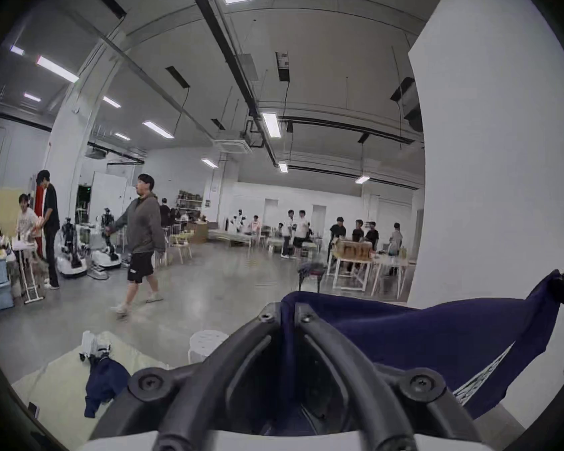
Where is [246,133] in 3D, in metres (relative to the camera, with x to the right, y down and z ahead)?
(-0.994, -2.569, 4.860)

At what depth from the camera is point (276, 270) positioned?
187.91 inches

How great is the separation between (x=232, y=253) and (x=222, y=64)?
5606 mm

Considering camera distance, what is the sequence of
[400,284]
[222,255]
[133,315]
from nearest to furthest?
[133,315], [400,284], [222,255]

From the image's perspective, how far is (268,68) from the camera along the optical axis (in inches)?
152.95

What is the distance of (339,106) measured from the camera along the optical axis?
4.838 meters

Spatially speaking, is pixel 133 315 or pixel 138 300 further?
pixel 138 300

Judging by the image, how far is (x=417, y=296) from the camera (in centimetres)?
95.9

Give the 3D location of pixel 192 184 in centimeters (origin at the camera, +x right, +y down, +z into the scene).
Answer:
(-370.6, -171.7, 725.3)

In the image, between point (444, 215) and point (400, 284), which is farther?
point (400, 284)

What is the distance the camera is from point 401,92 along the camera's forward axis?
3482 mm

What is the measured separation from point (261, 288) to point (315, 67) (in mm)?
5319

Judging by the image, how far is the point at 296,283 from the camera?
13.100 ft

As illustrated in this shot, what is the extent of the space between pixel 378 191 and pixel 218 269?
6074 mm

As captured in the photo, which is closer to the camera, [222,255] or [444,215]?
[444,215]

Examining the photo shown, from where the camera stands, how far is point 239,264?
16.011 feet

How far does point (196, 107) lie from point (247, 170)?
10.472ft

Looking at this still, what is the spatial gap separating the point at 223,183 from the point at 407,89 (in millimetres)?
7119

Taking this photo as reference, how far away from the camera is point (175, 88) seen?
434.7 centimetres

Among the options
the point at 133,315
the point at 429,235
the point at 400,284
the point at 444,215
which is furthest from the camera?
the point at 400,284

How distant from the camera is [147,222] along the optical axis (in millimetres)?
1870

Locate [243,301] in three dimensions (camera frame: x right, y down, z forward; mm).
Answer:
(-615, 1205, 2813)

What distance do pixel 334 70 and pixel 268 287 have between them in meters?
5.361
